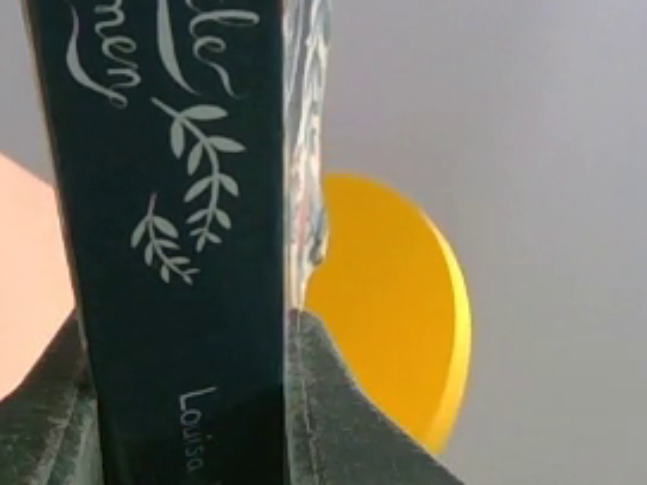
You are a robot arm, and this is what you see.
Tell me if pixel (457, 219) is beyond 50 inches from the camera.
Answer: No.
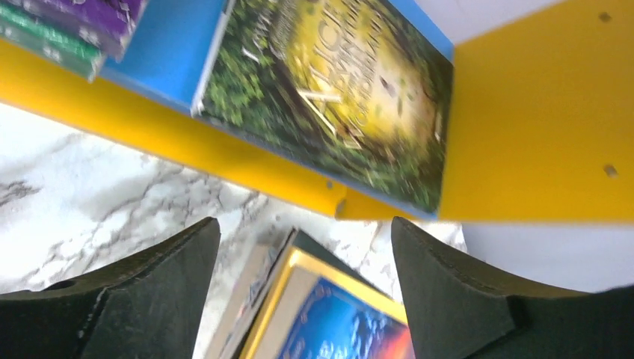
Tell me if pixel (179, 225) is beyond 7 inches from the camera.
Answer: Yes.
